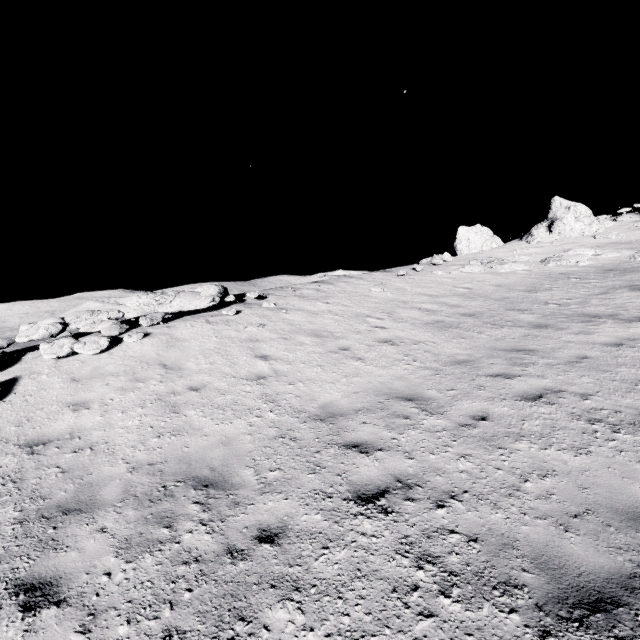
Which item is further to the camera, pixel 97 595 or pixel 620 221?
pixel 620 221

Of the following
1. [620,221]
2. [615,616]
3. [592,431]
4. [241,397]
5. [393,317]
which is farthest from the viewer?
[620,221]

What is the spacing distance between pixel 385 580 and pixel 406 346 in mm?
6721

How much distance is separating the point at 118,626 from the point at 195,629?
717 mm

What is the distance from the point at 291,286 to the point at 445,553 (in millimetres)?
14372

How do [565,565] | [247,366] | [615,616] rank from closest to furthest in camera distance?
[615,616]
[565,565]
[247,366]

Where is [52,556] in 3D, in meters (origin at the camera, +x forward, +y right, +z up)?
(3.60, -3.01, -2.66)

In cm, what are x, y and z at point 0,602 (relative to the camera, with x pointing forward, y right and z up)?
(313, -313, -277)

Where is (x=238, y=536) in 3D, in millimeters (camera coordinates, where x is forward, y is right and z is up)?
(3773, -961, -2553)

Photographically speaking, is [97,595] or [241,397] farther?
[241,397]

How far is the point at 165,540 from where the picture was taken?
3781 millimetres

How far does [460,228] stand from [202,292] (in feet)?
73.1

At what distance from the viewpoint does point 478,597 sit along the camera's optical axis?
9.71 ft

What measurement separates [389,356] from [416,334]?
1877 millimetres

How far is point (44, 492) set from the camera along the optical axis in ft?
15.0

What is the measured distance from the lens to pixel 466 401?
20.9 feet

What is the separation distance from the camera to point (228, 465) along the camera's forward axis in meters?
5.02

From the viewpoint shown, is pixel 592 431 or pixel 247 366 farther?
pixel 247 366

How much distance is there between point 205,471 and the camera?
4910 mm

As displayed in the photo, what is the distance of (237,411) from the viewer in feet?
21.3

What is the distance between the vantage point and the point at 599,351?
8.08 metres

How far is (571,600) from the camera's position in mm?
2842

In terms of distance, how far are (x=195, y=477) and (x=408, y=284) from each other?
1353 centimetres
